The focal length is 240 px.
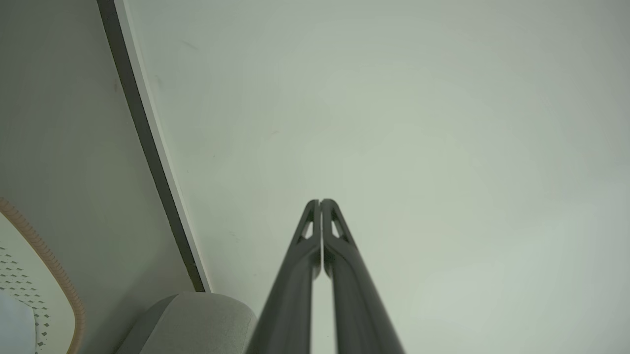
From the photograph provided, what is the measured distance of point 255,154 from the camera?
2.192ft

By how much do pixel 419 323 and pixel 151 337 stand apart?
3.256ft

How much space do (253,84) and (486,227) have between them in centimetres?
81.9

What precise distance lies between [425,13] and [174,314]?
0.928 metres

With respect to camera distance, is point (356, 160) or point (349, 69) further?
point (356, 160)

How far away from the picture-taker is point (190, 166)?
69.2cm

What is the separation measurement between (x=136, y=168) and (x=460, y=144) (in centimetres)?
88.5

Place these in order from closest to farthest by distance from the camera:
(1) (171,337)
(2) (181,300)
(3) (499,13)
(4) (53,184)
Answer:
(4) (53,184) → (3) (499,13) → (1) (171,337) → (2) (181,300)

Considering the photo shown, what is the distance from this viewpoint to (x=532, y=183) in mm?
679

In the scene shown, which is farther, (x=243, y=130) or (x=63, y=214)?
(x=243, y=130)

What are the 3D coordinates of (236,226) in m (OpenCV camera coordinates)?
(-0.264, 0.133, 0.797)

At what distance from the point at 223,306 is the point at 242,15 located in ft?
2.354

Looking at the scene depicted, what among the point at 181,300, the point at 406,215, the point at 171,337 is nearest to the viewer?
the point at 171,337

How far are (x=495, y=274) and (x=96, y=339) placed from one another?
4.009ft

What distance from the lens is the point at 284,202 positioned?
74.5cm

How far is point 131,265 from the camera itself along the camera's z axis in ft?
2.079

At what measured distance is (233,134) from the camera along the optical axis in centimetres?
64.3

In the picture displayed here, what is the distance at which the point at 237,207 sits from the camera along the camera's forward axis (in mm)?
757

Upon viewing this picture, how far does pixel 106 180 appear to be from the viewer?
1.807ft

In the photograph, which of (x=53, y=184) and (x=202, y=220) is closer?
(x=53, y=184)

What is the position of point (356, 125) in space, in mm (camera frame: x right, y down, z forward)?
(104, -160, 623)

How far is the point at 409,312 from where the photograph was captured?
989 mm

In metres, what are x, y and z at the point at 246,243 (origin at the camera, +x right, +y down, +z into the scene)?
(-0.240, 0.195, 0.830)
